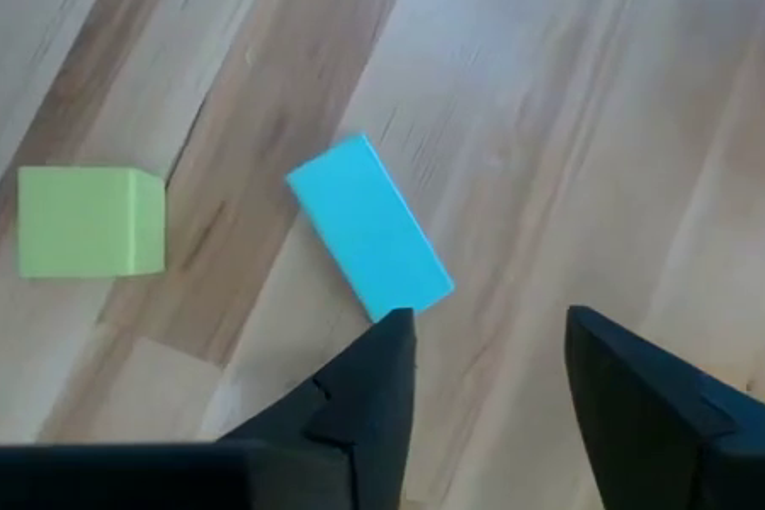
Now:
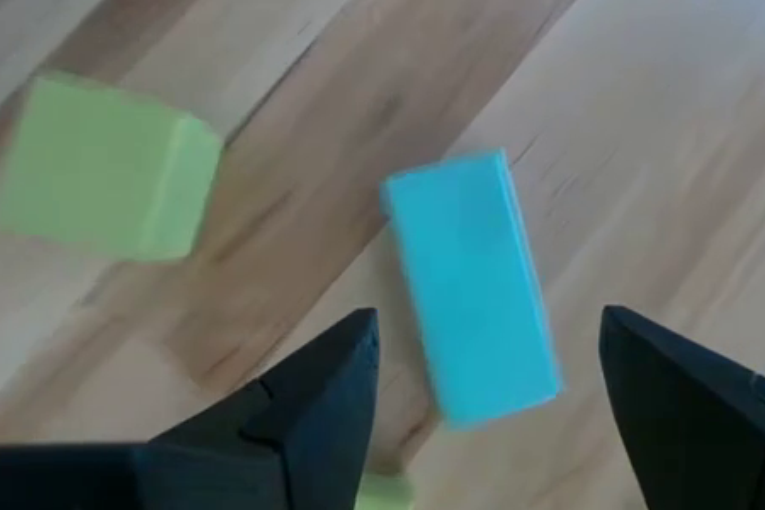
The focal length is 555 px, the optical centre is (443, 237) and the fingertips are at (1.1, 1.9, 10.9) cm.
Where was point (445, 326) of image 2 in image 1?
[357, 264]
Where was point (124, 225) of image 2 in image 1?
[112, 260]
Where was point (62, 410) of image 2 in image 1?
[106, 404]
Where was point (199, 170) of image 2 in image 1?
[154, 208]
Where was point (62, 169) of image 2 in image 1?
[59, 229]
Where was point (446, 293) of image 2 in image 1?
[351, 241]
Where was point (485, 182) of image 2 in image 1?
[361, 159]
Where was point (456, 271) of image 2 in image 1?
[354, 224]
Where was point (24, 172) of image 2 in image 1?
[35, 237]
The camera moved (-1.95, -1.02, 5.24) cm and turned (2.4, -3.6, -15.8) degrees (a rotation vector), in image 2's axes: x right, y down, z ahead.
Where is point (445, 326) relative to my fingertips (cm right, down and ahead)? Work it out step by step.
Match in image 1: (357, 264)
Lens distortion: small
Corrected for the turn = (357, 264) rotated by (-2.4, 3.6, 15.8) degrees = (385, 267)
Disparity in x = 385 - 445 = -60 px
Pixels from centre = 385 - 443 = -58 px
Depth = (focal length * move right - pixels from centre * move ahead) / disparity = (555 * (-1.95) - (-58) * 5.24) / (-60) = (-1082.25 - (-303.92)) / (-60) = -778.33 / (-60) = 13.0 cm
Right of the camera = (x - centre x) * depth / focal length = (445 - 443) * 13.0 / 555 = 0.0 cm
Down from the camera = (y - centre y) * depth / focal length = (326 - 237) * 13.0 / 555 = 2.1 cm
From the fingertips = (right, down, depth) - fingertips = (0.0, 2.1, 13.0) - (1.1, 1.9, 10.9) = (-1.1, 0.2, 2.1) cm
Between the fingers? no
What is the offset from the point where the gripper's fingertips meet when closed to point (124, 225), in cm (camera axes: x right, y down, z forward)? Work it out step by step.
Match in image 1: (112, 260)
Lens distortion: small
Corrected for the turn = (112, 260) rotated by (-2.4, 3.6, 15.8) degrees = (160, 199)
Disparity in x = 160 - 124 = 36 px
Pixels from centre = 160 - 443 = -283 px
Depth = (focal length * move right - pixels from centre * move ahead) / disparity = (555 * (-1.95) - (-283) * 5.24) / 36 = (-1082.25 - (-1482.92)) / 36 = 400.67 / 36 = 11.1 cm
Right of the camera = (x - centre x) * depth / focal length = (124 - 443) * 11.1 / 555 = -6.4 cm
Down from the camera = (y - centre y) * depth / focal length = (225 - 237) * 11.1 / 555 = -0.2 cm
From the fingertips = (right, down, depth) - fingertips = (-6.4, -0.2, 11.1) - (1.1, 1.9, 10.9) = (-7.5, -2.1, 0.2) cm
Between the fingers? no
